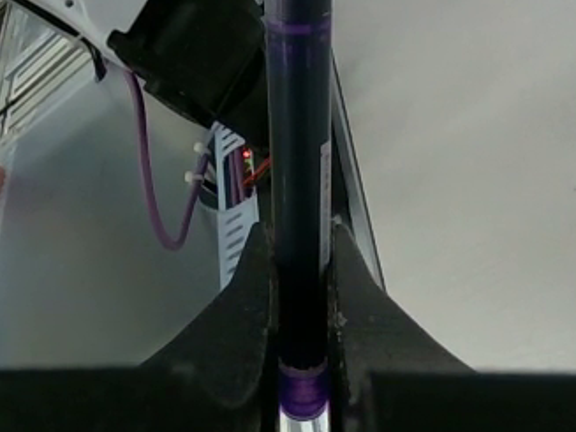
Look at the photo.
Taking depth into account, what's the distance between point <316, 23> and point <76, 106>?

767 mm.

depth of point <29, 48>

1010 mm.

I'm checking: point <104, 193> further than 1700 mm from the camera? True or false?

False.

